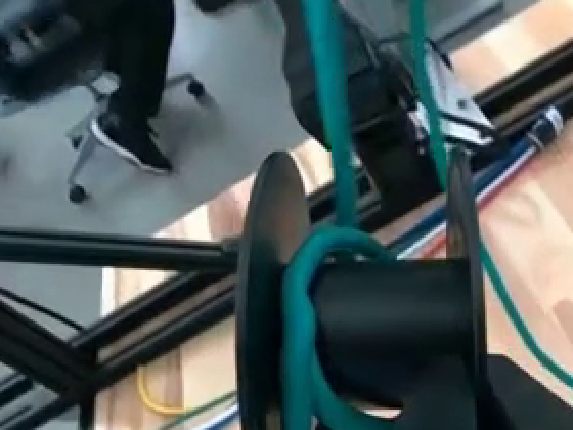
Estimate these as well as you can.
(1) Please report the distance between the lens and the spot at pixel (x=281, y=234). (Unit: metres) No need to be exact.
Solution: about 0.13 m
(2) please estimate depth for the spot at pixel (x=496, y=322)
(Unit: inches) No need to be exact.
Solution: about 18 in
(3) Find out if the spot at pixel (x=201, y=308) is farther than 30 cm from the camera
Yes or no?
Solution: yes
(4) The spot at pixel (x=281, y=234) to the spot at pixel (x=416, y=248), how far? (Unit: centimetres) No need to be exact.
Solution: about 43 cm
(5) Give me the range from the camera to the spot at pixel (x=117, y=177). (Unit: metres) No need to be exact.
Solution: about 2.61 m
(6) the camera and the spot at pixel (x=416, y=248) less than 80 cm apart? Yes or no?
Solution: yes
